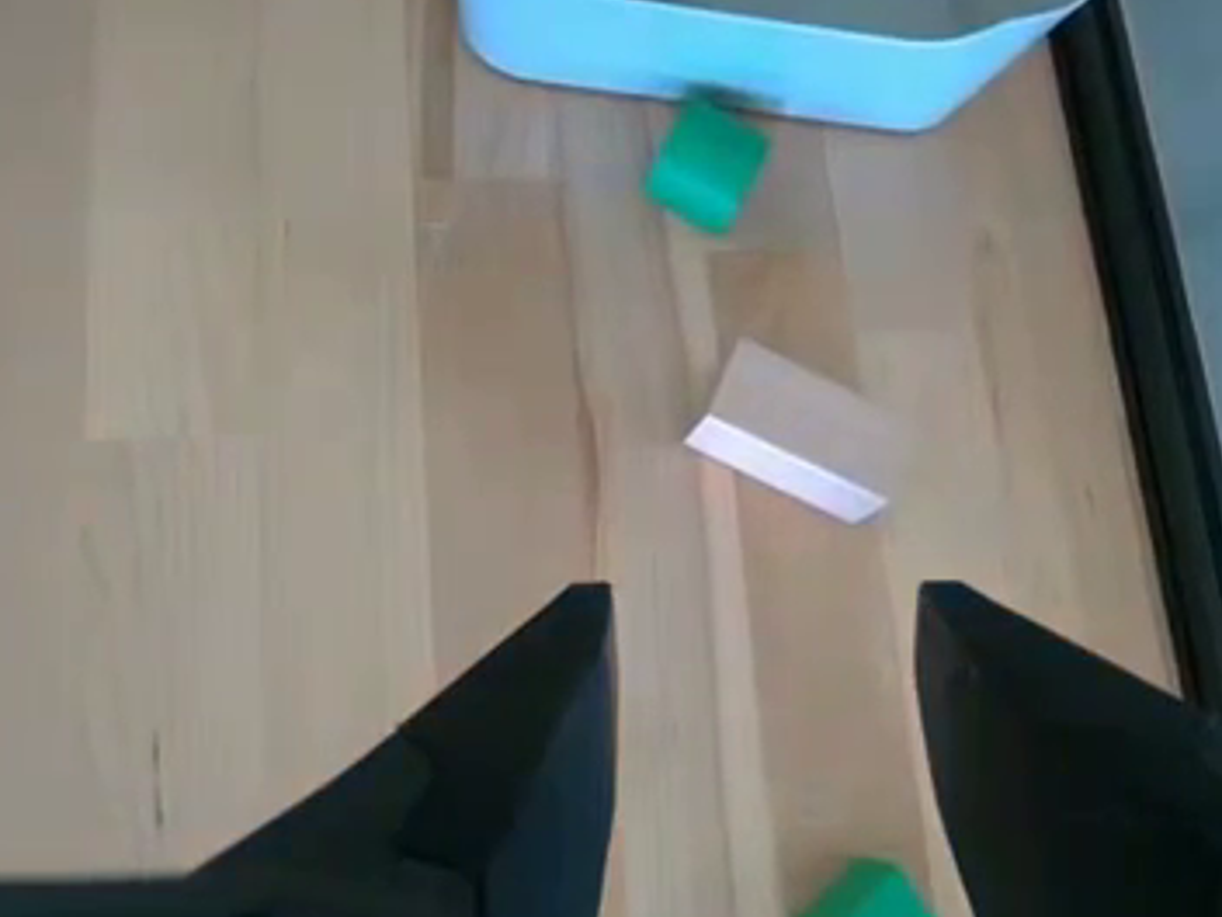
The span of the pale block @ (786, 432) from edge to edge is 3.8 cm.
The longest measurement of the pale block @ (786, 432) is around 6.2 cm.
